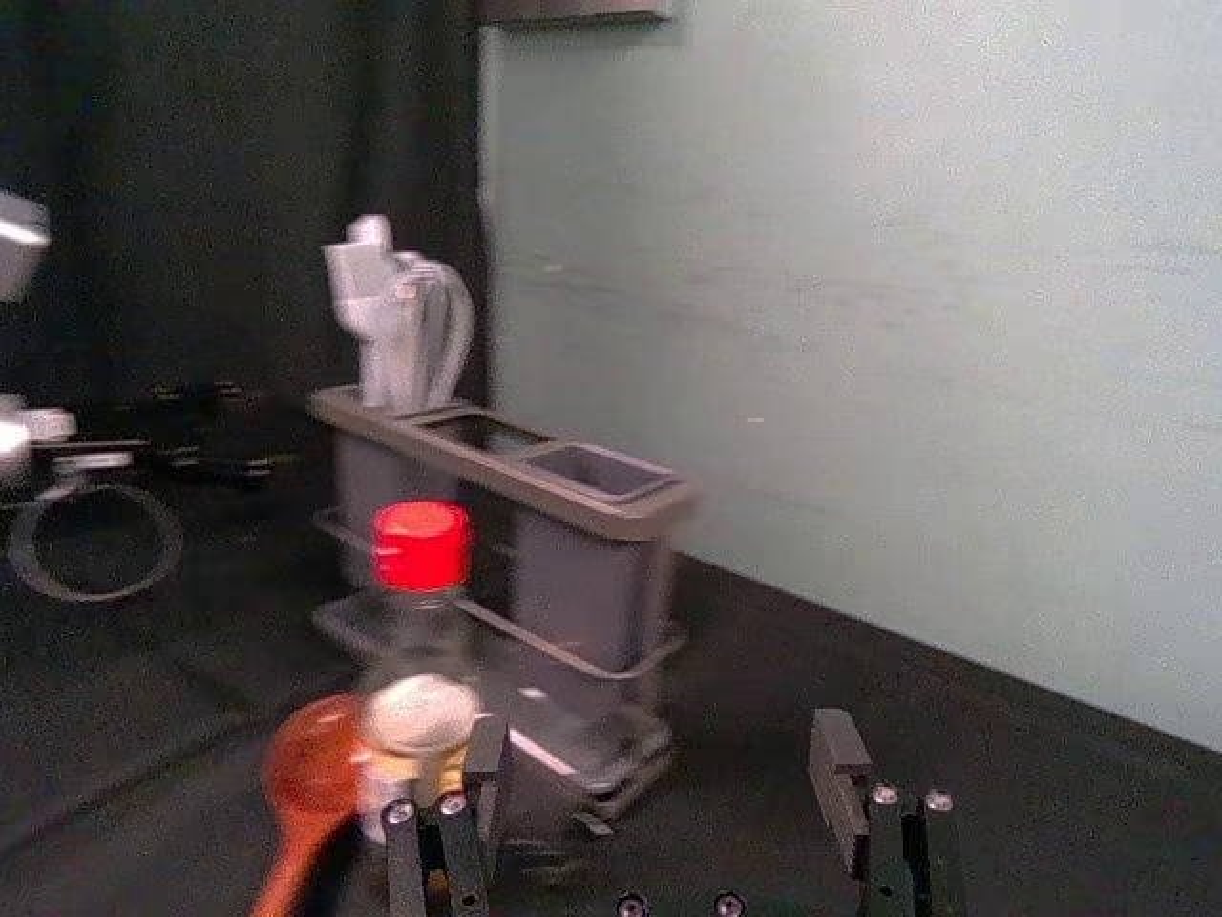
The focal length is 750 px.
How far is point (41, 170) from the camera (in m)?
0.737
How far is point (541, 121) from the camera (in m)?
0.974
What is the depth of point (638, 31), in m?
0.865
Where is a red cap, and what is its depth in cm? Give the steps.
Location: (422, 539)
Opposite edges: (375, 546), (468, 546)
Apparent span = 468 - 375 = 93 px
Real span ≈ 3.2 cm
Depth = focal length · real span / apparent span = 750 · 3.2 / 93 = 25.8 cm
